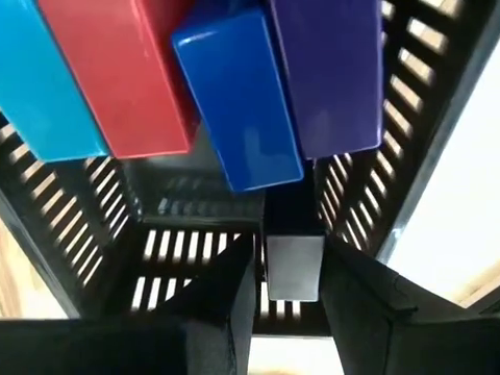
On which side, left or right, of the fingers is the black basket seen at (420,124)?
Right
Would you say the end effector should go up or down, in its camera view, to point directly at the black basket seen at (420,124)?
Up
How much distance separates the camera from the black basket seen at (420,124), in cm?
7.9cm
